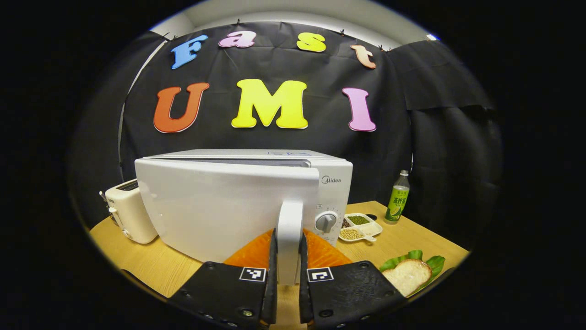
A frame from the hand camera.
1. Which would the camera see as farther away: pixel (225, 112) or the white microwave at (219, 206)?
pixel (225, 112)
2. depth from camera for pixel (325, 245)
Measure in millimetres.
roughly 105 millimetres
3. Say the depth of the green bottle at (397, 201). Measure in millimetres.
roughly 370 millimetres
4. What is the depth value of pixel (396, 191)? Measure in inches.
roughly 14.7 inches
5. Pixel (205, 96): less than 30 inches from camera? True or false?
true
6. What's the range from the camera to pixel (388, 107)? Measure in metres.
roughly 0.630 metres
